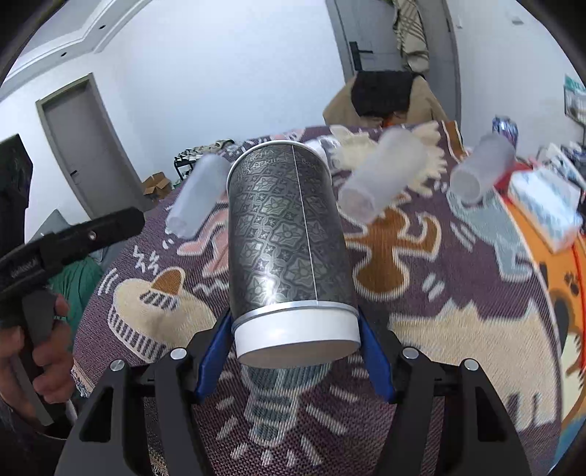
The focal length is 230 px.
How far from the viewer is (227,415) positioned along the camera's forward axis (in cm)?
14.7

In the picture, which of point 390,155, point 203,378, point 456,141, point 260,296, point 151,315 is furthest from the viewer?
point 456,141

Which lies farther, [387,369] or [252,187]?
[252,187]

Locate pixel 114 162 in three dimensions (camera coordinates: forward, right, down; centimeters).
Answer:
(183.5, -205.4, -102.0)

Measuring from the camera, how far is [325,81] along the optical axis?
1289 mm

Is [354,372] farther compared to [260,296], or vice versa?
[354,372]

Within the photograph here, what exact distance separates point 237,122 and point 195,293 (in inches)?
74.20

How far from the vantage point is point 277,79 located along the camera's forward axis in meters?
1.34

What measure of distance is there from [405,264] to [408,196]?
13.0 centimetres

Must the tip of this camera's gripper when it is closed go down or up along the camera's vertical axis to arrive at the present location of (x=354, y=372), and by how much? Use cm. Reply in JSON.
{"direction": "down", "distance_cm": 5.9}

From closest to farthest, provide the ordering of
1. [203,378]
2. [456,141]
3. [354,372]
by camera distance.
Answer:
[203,378], [354,372], [456,141]

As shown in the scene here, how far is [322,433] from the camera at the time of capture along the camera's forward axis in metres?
0.12

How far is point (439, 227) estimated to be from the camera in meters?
0.23

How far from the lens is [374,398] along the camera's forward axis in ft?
0.44

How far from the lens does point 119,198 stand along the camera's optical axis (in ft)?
6.67

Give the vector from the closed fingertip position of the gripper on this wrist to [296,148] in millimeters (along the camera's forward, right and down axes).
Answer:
(14, 2, -106)

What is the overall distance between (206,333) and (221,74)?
2020 mm

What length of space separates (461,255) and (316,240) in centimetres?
19.7

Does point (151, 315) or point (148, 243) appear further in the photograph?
point (148, 243)

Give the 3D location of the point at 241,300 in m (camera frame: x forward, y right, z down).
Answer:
(0.099, -0.023, 0.022)

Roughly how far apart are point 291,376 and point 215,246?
20.7 centimetres

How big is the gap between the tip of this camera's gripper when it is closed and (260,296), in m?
0.04

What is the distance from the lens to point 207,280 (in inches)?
10.30

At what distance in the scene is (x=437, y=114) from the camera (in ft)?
1.85

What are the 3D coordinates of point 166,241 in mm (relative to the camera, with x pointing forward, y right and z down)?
(352, -221, -16)

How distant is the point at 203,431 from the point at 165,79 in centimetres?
240.8

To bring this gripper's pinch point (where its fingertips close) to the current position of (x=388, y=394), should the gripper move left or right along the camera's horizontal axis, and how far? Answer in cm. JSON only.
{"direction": "right", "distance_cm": 3.3}
